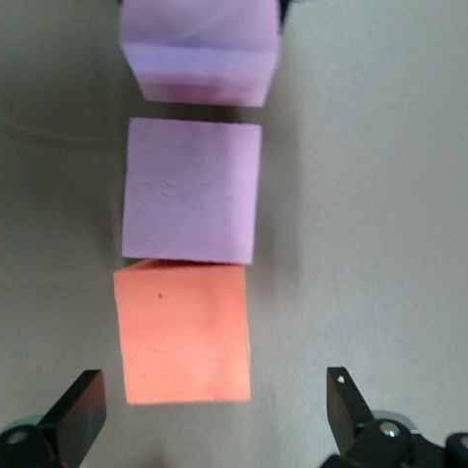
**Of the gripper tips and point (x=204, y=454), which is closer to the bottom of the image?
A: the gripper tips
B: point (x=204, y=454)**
B

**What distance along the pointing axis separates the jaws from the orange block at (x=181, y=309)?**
0.8 cm

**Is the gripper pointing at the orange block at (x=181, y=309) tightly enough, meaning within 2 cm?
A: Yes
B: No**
B

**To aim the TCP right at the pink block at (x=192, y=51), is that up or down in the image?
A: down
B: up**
B

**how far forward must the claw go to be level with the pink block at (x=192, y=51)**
0.6 cm

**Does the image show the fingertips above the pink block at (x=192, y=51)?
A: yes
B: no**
B

